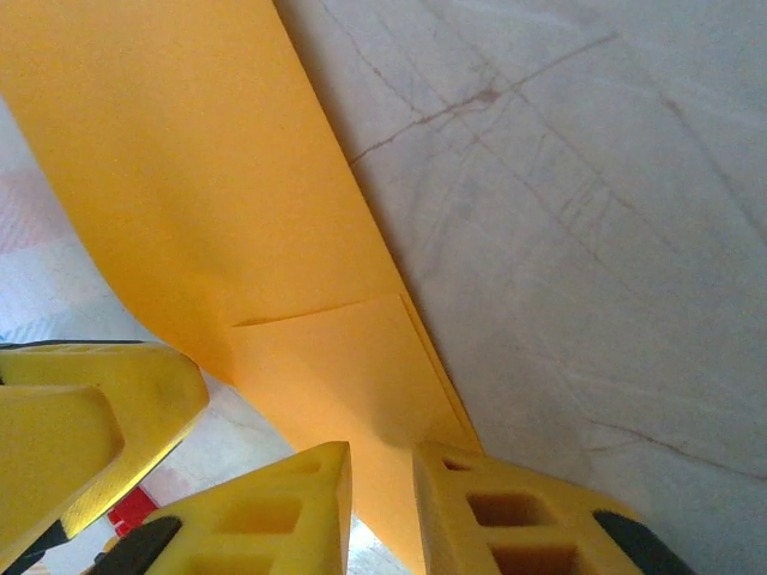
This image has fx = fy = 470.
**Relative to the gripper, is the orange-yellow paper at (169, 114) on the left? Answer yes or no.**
Yes.

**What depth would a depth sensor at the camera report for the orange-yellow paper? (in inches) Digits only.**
4.0

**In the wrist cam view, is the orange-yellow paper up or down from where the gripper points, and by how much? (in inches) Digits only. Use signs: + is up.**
+2.4

